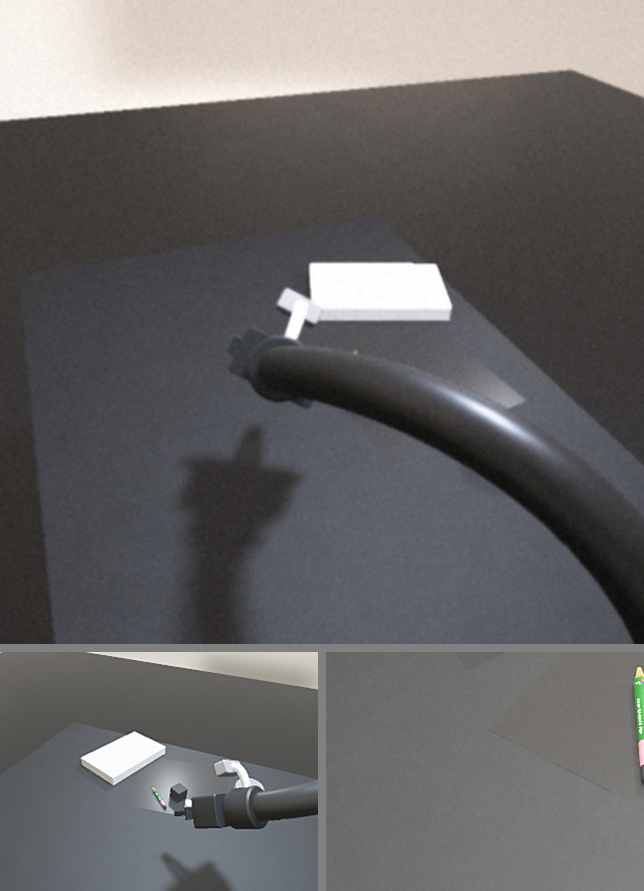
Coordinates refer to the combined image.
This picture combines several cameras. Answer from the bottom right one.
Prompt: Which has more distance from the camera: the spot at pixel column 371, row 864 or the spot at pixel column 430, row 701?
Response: spot at pixel column 430, row 701

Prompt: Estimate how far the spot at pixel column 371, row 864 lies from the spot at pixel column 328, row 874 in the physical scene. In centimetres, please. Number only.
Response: 3

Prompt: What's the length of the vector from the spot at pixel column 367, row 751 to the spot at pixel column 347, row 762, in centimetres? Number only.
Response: 2

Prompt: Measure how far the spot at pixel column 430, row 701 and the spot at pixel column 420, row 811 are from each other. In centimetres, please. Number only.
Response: 11

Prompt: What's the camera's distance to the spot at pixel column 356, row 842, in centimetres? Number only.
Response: 34

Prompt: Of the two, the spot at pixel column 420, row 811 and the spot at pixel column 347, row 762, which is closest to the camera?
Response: spot at pixel column 420, row 811

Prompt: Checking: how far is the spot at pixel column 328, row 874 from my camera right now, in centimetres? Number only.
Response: 34

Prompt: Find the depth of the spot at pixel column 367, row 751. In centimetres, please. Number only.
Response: 40

